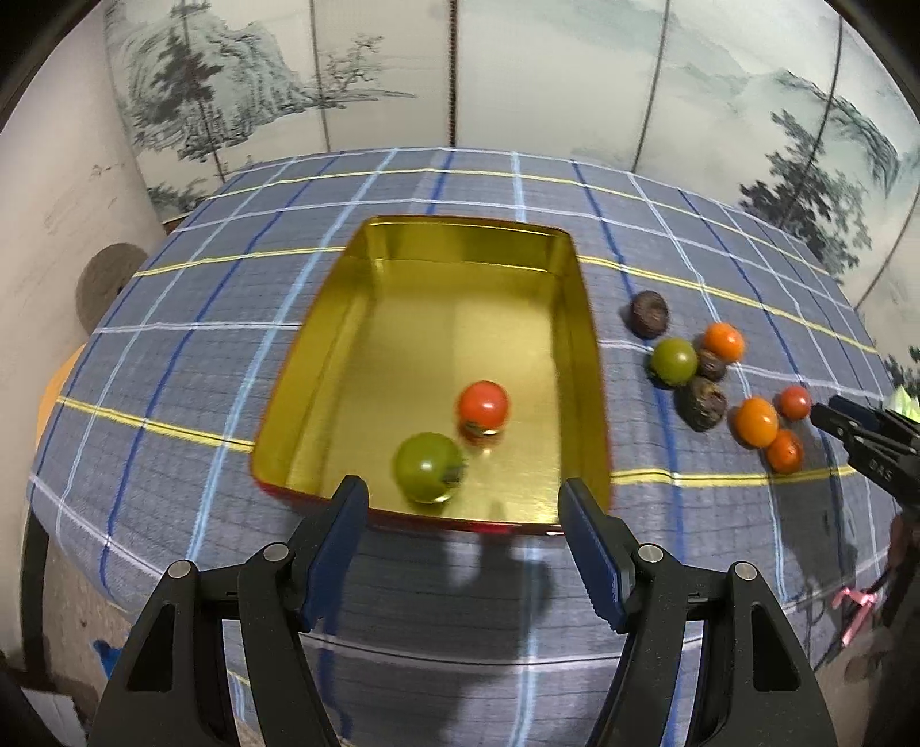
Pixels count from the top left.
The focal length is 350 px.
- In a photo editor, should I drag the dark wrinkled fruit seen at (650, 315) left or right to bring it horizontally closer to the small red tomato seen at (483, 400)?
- Left.
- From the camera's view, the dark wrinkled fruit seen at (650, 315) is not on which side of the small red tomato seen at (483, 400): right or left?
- Left.
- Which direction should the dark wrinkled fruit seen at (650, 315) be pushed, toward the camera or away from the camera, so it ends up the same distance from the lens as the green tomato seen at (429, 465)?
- Toward the camera.
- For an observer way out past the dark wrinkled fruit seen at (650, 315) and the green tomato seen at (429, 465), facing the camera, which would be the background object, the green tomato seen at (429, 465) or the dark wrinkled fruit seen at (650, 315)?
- The green tomato.
